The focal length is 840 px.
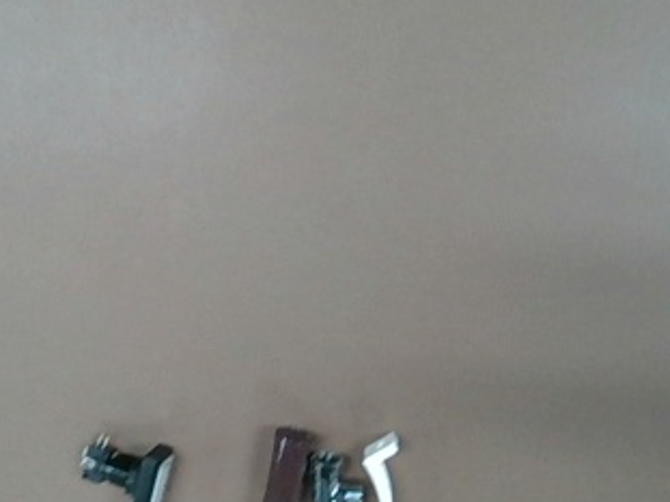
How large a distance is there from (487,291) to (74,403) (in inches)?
12.44

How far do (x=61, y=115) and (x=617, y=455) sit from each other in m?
0.473

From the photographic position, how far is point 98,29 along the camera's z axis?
57.8 centimetres

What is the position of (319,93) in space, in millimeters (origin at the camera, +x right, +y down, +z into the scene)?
(-11, -109, 586)

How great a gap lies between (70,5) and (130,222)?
157mm

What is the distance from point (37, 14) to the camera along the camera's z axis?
1.889ft

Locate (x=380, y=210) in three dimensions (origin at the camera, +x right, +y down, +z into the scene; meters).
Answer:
(0.031, -0.029, 0.596)

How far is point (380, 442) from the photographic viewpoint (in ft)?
2.003

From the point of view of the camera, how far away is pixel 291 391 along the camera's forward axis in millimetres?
613

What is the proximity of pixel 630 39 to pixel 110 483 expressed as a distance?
48.4cm

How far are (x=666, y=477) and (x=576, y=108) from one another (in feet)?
0.912

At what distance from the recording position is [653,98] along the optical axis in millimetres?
589

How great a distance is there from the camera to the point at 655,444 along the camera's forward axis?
2.037 feet

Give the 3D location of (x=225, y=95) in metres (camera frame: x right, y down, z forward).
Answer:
(-0.077, -0.108, 0.585)

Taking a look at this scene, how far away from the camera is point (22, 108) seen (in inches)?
22.99

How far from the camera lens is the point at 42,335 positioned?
605mm

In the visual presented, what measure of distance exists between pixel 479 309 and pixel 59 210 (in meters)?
0.311

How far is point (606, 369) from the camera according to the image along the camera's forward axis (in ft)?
2.011

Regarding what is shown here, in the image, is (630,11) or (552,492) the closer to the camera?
(630,11)

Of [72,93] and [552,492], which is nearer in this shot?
[72,93]
